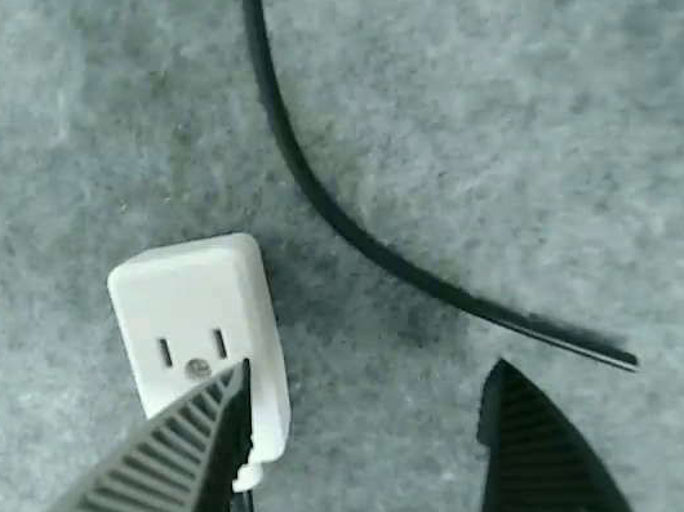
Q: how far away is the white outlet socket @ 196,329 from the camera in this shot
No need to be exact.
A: roughly 0.13 metres
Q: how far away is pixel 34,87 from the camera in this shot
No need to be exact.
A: roughly 0.13 metres
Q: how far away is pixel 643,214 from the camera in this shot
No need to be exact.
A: roughly 0.13 metres
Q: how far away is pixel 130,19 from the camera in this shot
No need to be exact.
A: roughly 0.13 metres
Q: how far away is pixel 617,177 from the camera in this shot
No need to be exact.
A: roughly 0.13 metres
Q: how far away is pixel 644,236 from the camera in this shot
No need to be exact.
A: roughly 0.13 metres
